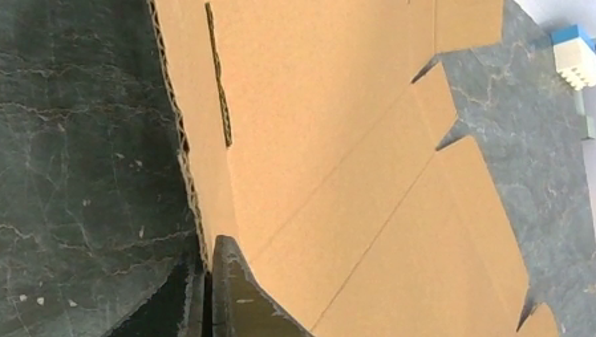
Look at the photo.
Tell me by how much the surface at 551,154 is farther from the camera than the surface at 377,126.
31.3 cm
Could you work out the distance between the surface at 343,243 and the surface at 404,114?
12.9 cm
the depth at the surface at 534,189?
63.4 cm
